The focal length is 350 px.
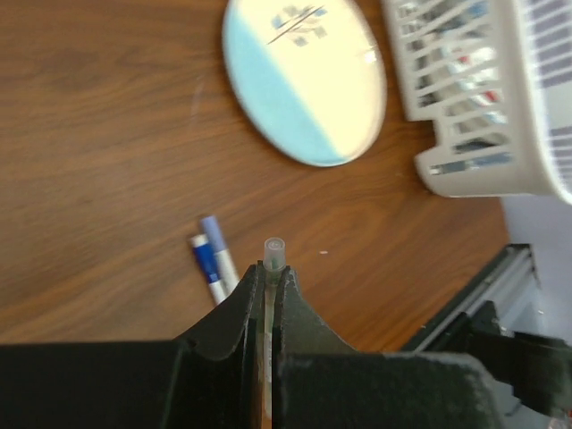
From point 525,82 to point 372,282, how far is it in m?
0.25

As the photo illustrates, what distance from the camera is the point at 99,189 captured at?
0.812 feet

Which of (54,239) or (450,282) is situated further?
(450,282)

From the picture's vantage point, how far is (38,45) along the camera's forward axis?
0.23 metres

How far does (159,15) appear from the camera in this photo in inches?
11.03

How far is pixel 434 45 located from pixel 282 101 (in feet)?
0.67

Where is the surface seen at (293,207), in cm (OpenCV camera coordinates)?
(0.2, -1.0, 34.9)

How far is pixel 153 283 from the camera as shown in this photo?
265 millimetres

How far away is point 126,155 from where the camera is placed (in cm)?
25.9

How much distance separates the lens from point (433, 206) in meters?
0.50

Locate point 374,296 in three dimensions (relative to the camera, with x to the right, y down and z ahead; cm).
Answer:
(9.8, 9.4, 41.3)

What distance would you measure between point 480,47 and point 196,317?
0.39 metres

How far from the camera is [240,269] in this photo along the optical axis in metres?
0.31

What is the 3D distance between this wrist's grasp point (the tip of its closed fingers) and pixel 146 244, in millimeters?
155

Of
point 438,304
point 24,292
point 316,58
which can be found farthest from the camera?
point 438,304

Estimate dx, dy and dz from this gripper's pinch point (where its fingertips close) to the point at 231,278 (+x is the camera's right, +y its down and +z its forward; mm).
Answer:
(-43, 27, 148)

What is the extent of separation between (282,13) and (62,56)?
205 mm

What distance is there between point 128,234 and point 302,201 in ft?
0.55

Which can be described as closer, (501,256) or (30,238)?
(30,238)

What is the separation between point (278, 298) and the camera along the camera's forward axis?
0.11m

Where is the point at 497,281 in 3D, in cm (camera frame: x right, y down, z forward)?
(35.8, 11.1, 60.1)

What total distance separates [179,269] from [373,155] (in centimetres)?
26.7

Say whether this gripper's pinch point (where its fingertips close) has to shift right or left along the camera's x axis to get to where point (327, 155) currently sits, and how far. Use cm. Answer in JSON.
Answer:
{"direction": "right", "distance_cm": 4.6}

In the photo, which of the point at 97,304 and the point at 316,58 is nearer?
the point at 97,304

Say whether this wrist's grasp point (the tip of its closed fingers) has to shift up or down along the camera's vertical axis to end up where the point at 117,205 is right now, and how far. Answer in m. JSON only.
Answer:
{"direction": "up", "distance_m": 0.033}

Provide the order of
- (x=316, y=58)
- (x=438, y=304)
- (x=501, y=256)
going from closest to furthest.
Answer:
(x=316, y=58) < (x=438, y=304) < (x=501, y=256)

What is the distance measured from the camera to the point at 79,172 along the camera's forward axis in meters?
0.24
